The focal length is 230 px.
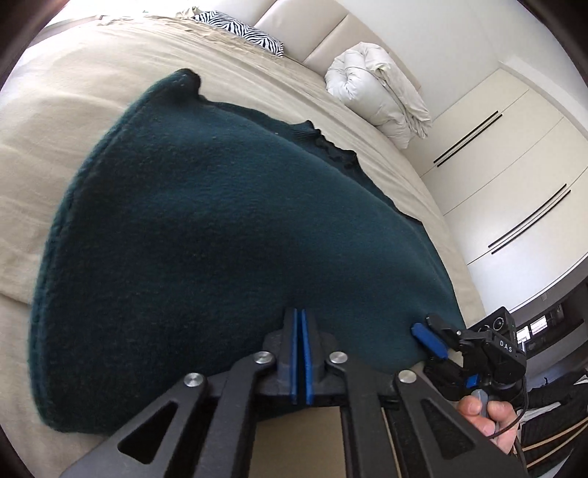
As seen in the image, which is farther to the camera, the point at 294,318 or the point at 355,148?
the point at 355,148

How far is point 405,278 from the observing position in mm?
219

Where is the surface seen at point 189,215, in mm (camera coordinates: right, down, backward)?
(-53, -19, -103)

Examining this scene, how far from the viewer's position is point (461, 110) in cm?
139.1

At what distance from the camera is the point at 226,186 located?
0.408 feet

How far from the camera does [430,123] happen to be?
1024mm

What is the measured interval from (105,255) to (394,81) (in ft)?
4.355

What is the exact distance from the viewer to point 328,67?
1172mm

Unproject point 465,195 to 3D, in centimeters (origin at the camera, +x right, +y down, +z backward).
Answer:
(139.0, -47.0, -140.0)

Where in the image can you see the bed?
(55, 129)

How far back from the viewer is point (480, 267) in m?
1.249

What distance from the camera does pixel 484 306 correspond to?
1.171 metres

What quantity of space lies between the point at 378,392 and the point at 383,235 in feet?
0.622

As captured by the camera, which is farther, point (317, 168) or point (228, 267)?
point (317, 168)

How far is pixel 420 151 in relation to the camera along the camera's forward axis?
5.866 ft

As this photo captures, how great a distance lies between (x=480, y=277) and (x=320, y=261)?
68.58 inches

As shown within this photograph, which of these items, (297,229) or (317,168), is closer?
(297,229)

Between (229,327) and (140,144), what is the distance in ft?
0.381
